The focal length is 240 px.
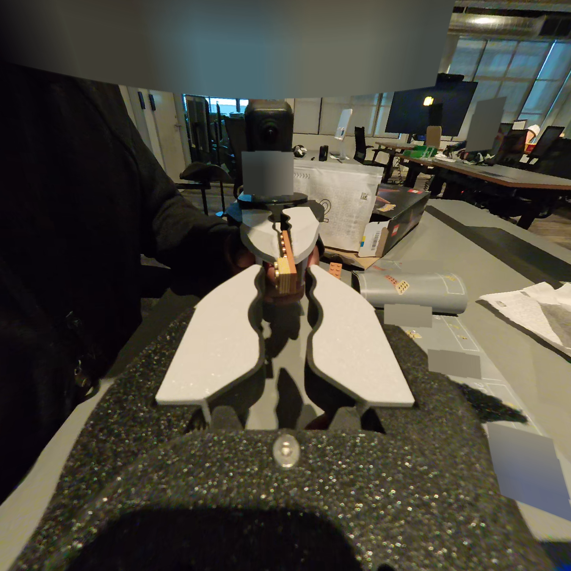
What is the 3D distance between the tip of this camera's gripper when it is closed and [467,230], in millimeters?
637

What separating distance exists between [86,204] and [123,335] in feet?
0.428

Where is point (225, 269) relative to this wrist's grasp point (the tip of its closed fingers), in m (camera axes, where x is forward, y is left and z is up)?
(0.196, 0.085, 0.013)

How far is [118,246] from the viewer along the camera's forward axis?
0.789ft

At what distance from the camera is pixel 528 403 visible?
0.212 meters

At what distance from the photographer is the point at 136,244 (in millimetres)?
277

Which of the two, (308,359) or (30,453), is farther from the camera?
(30,453)

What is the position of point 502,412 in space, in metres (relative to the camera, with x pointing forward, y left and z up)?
(0.201, -0.182, -0.106)

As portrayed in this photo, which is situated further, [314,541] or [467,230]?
[467,230]

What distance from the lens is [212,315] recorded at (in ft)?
0.297

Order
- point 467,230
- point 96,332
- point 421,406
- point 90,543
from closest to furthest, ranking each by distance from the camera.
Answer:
point 90,543, point 421,406, point 96,332, point 467,230

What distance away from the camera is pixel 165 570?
0.119 ft

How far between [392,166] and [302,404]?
17.611 feet

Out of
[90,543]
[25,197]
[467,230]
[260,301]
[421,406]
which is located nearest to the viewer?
[90,543]

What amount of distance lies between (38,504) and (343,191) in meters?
0.471

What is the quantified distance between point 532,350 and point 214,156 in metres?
2.285

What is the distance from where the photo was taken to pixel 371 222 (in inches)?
15.44

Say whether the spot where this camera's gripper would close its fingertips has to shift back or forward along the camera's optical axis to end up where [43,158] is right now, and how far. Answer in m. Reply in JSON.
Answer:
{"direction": "forward", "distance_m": 0.028}

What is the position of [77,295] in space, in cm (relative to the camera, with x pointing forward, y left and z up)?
(19.8, 17.3, -0.8)

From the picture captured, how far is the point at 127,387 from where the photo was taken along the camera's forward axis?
65 mm

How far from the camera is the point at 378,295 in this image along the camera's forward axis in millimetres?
295

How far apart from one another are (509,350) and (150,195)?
0.479 m

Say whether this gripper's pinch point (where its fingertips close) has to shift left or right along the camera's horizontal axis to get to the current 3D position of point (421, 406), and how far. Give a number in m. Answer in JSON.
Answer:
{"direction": "right", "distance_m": 0.035}

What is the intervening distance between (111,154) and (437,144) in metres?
3.798

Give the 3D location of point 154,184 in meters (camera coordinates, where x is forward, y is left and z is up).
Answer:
(0.335, 0.183, 0.141)

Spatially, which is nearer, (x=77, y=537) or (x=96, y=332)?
(x=77, y=537)

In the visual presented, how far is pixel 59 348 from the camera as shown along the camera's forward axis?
181mm
